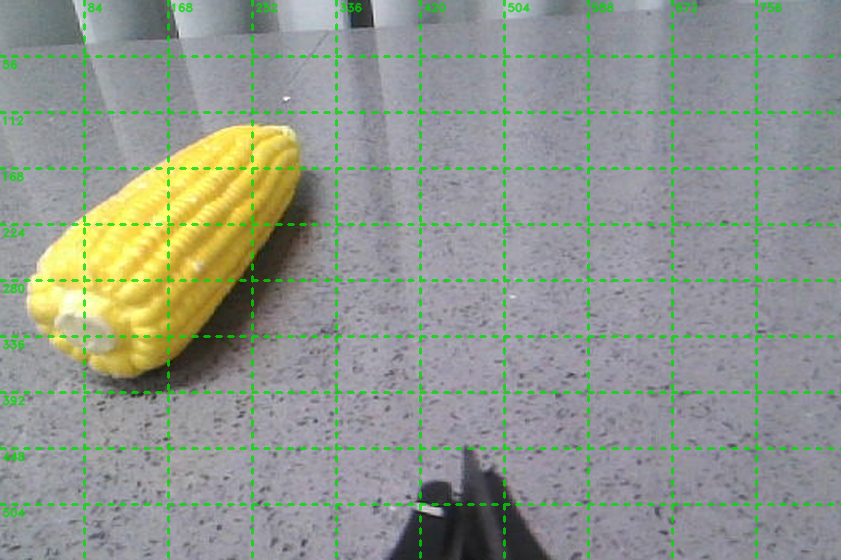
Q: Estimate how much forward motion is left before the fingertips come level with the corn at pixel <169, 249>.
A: 13.9 cm
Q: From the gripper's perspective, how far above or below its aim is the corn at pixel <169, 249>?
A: up by 0.6 cm
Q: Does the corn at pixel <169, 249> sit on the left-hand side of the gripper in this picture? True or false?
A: true
